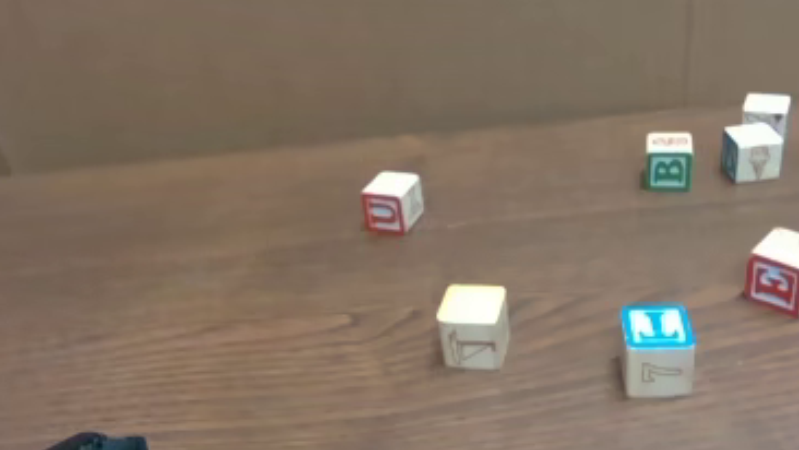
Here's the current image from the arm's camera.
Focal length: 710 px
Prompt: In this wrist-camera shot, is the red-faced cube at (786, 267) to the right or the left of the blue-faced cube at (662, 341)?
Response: Right

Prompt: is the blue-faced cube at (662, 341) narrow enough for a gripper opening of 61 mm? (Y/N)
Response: Y

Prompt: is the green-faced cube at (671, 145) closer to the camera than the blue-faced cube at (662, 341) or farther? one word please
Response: Farther

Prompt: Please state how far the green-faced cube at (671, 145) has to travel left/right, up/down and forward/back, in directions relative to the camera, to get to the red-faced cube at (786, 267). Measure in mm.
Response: 22 mm to the right, 75 mm down and 124 mm back

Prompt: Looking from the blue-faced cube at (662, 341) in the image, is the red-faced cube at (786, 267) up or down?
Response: Up

